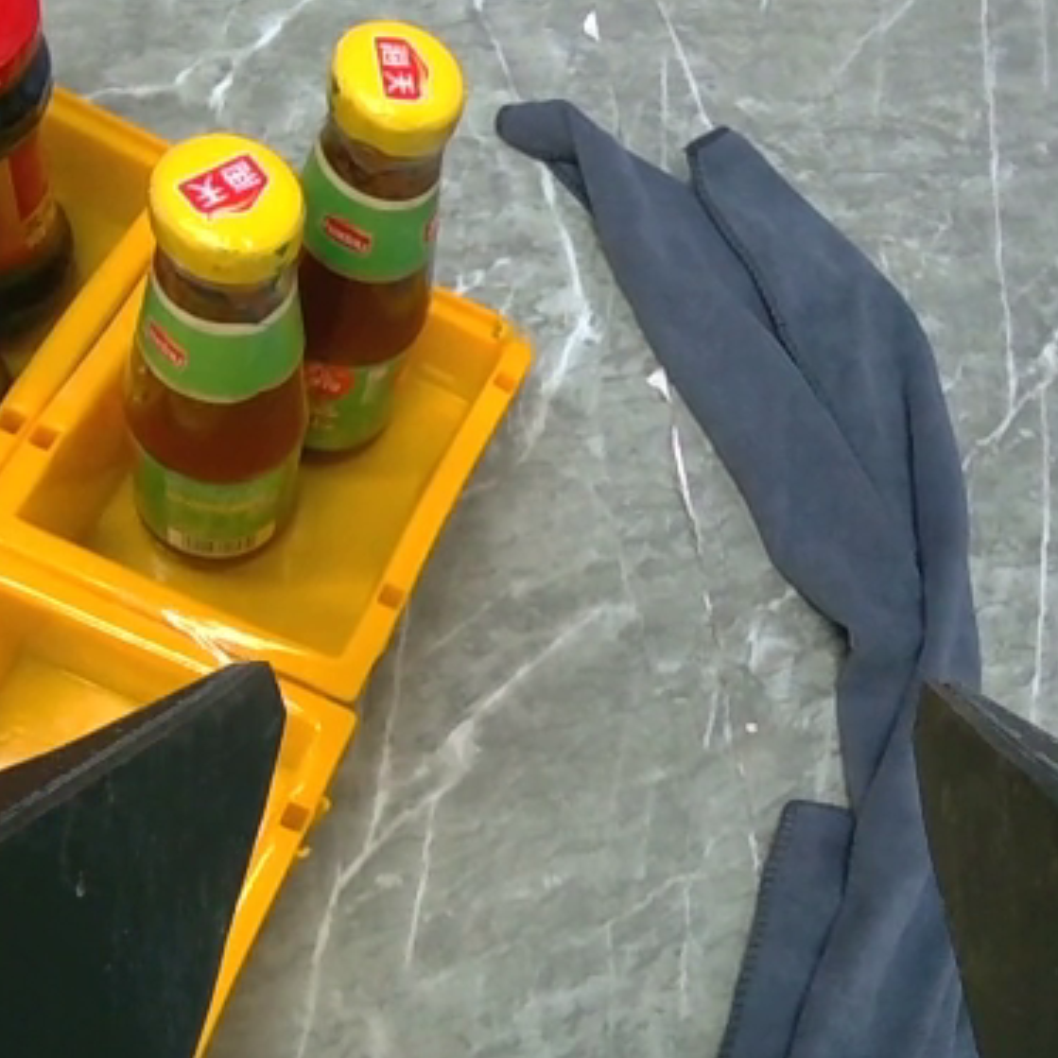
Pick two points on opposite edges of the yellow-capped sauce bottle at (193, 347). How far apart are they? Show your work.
True span ≈ 4.2 cm
Edges: (134, 347), (302, 347)
Span in pixels = 302 - 134 = 168 px
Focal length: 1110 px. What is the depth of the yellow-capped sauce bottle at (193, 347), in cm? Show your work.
Depth = focal length * true span / span in pixels = 1110 * 4.2 / 168 = 27.8 cm
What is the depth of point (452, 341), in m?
0.43
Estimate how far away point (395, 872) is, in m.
0.39
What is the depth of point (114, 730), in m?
0.12
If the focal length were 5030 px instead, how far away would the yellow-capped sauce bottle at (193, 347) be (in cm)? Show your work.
Depth = focal length * true span / span in pixels = 5030 * 4.2 / 168 = 125.8 cm
